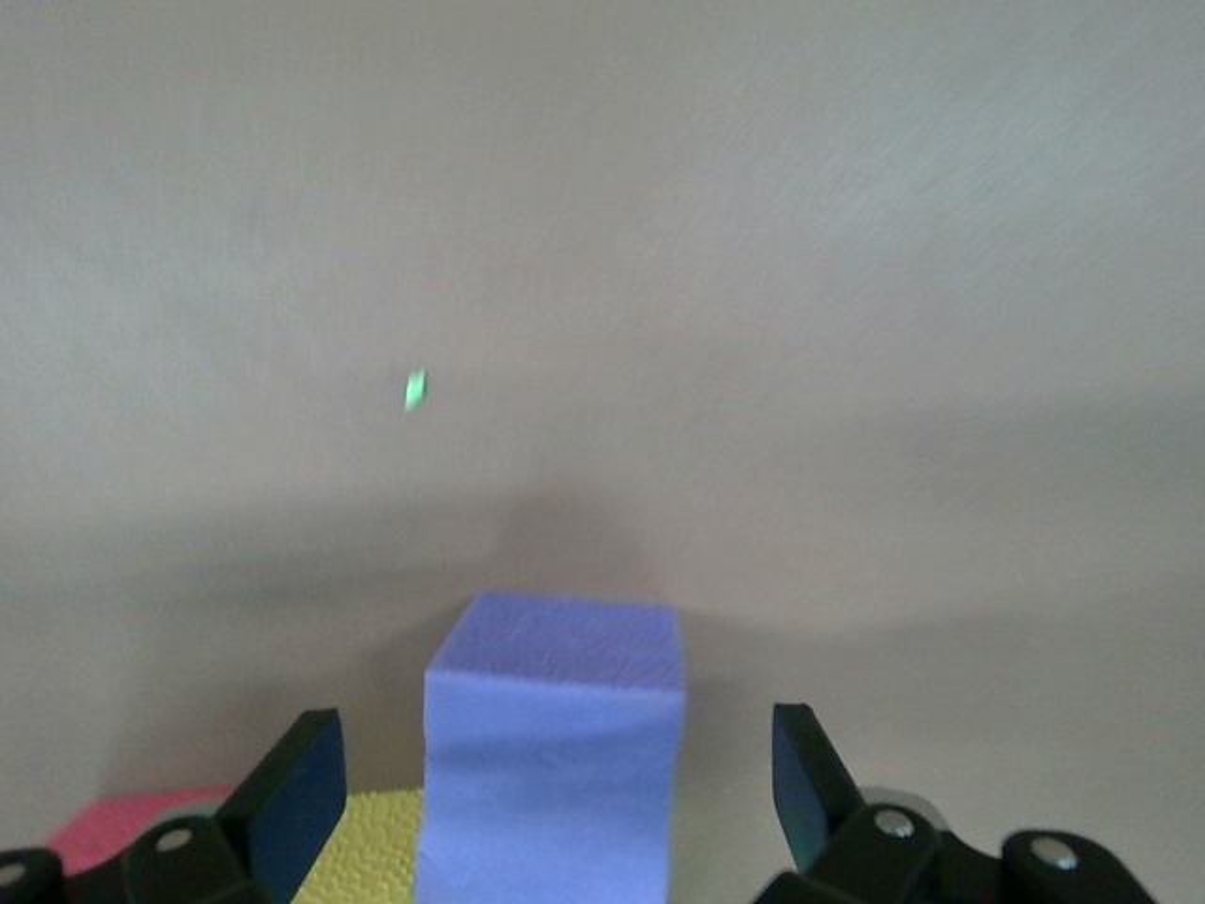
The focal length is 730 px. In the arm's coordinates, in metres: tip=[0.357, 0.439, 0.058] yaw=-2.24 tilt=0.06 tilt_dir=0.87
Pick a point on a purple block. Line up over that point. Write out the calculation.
Purple block: pixel (550, 724)
Going straight down, the gripper lands at: (559, 720)
Gap right in the picture ≈ -0.002 m
Gap up in the picture ≈ 0.000 m
Picture right, in the arm's axes = (cos(yaw), sin(yaw)) = (cos(-2.24), sin(-2.24)) = (-0.620, -0.784)
Picture up, in the arm's axes = (-sin(yaw), cos(yaw)) = (0.784, -0.620)
Move = gap right · picture right + gap up · picture up = -0.002 · (-0.620, -0.784) + 0.000 · (0.784, -0.620) = (0.001, 0.002) m
New position = tip + move = (0.357, 0.439) + (0.001, 0.002) = (0.358, 0.441) m
Length of the move = √(0.001² + 0.002²) = 0.002 m
Lined up already (within 0.02 m)? 0.002 < 0.02, so yes
